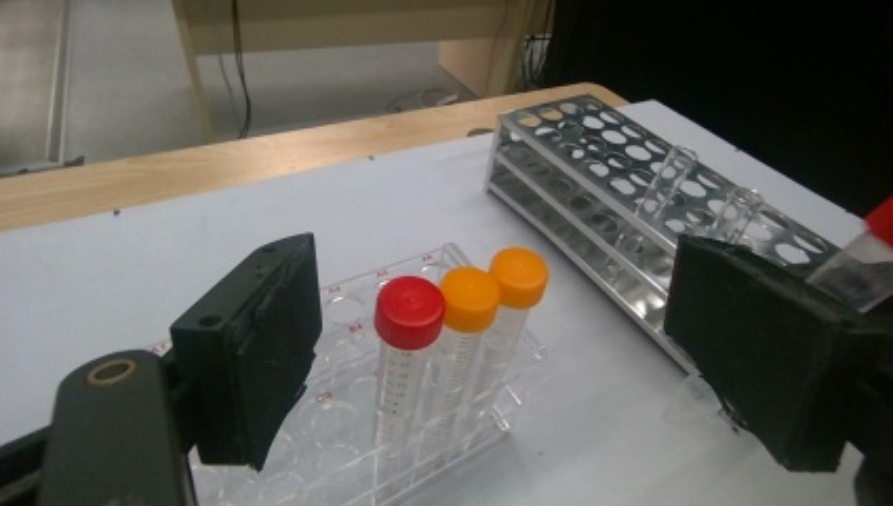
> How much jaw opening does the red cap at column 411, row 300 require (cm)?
My estimate is 2.0 cm.
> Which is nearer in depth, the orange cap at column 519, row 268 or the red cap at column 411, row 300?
That would be the red cap.
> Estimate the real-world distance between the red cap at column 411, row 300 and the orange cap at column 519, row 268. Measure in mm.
Best guess: 43 mm.
